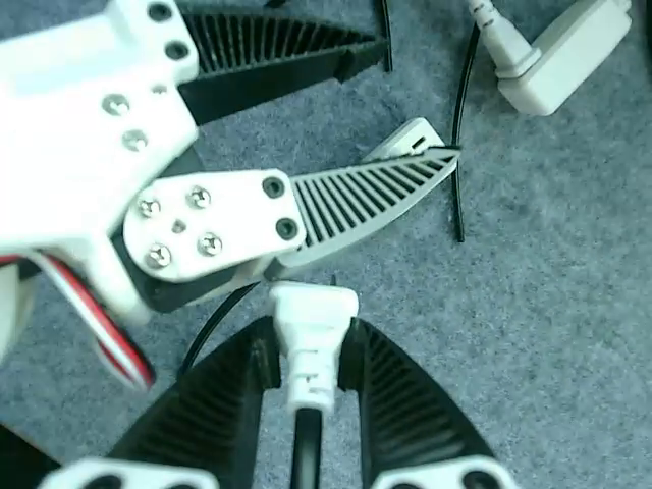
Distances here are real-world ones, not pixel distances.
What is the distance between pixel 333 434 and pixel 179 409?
0.18 metres

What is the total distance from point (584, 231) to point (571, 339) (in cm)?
6.0

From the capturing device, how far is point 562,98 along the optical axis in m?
0.20

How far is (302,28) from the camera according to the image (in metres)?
0.14

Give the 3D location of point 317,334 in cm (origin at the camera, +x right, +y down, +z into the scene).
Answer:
(-0.6, 2.3, 11.9)

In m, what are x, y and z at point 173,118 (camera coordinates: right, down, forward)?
(-0.040, -0.030, 0.111)

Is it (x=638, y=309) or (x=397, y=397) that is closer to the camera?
(x=397, y=397)

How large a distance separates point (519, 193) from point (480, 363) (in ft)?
0.31

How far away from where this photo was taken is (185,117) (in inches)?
4.43

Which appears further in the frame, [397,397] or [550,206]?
[550,206]

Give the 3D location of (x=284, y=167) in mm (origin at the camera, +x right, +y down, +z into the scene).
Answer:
(-26, -38, 224)

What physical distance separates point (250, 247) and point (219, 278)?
0.038ft

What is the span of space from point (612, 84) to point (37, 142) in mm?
241

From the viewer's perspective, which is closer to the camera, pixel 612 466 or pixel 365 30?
pixel 365 30

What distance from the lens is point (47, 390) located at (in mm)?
240

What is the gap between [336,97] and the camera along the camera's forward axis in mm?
218

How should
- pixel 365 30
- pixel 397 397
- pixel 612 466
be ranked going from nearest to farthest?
1. pixel 397 397
2. pixel 365 30
3. pixel 612 466

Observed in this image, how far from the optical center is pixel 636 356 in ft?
0.84

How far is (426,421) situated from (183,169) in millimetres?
81

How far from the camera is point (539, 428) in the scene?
0.26 meters

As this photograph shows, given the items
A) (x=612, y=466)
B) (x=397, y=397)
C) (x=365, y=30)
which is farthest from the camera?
(x=612, y=466)

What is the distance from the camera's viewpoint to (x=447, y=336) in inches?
9.74

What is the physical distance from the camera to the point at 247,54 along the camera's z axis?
0.13 m
